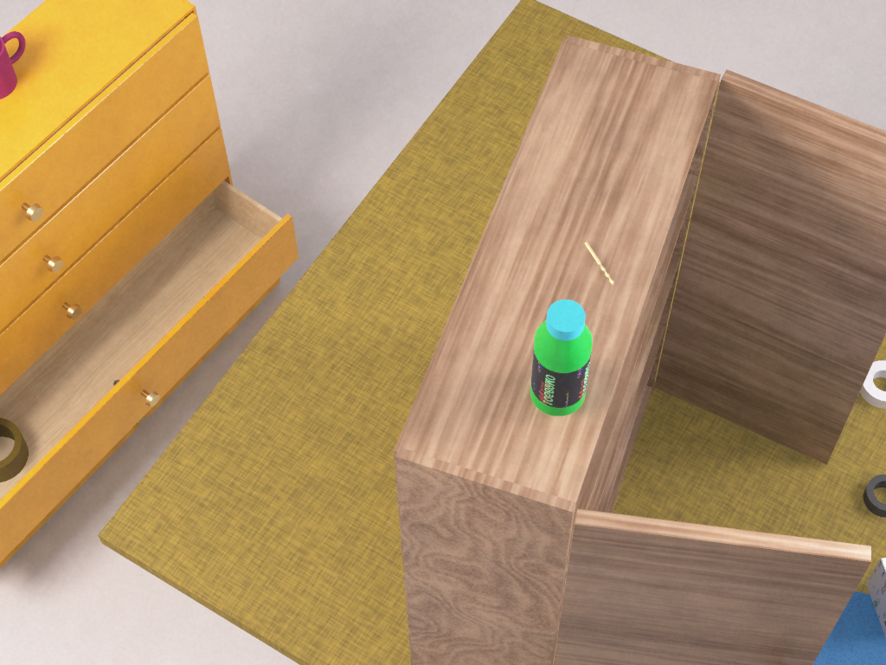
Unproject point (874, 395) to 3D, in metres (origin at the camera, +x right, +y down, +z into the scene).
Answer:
(0.551, 0.080, 1.991)

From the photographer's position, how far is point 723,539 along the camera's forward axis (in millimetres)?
1250

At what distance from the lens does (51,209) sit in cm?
241.1

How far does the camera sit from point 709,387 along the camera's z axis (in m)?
1.95

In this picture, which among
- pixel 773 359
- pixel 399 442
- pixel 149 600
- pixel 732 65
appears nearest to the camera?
pixel 399 442

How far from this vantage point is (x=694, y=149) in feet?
4.77

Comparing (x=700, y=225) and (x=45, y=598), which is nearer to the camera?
(x=700, y=225)

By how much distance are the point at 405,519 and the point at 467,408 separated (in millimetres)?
141

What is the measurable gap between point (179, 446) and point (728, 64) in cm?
176.7

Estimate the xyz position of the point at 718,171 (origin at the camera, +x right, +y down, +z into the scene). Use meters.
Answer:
(0.285, -0.166, 1.610)

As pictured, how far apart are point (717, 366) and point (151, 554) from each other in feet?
2.39

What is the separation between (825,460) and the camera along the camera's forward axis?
6.399 feet

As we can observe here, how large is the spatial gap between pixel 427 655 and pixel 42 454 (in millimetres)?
1201

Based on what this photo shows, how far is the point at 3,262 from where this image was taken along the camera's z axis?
2383 millimetres

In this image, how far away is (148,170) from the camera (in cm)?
257.5

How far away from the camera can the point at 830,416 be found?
1.87 metres

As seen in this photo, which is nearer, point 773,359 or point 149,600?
point 773,359
